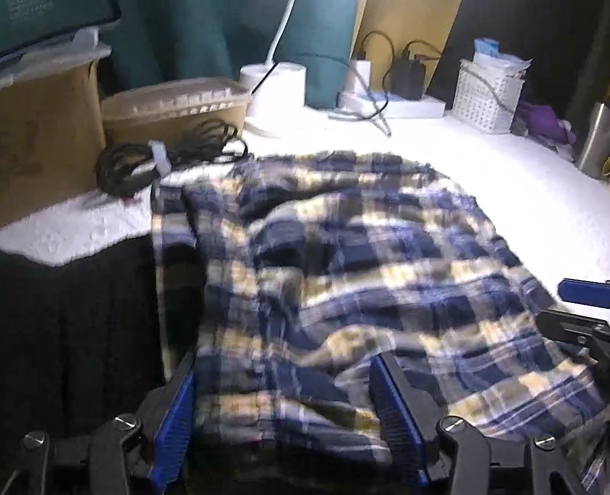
Need the camera-distance difference: the point at (422, 118) minus the point at (268, 178). Use a full sentence.
The point at (422, 118) is more remote from the camera than the point at (268, 178) by 0.331m.
What's the z-distance of the point at (323, 120) from the camera? Use a full sentence.
The camera sees the point at (323, 120) at a depth of 0.403m.
How far away does the point at (108, 258) sit from the point where this was shot? Use a full sentence.
The point at (108, 258) sits 0.178m from the camera.
If I'm looking through this camera, how far away is the point at (409, 335)? Use a full sentence.
From the viewpoint of this photo, the point at (409, 335) is 0.146m away.
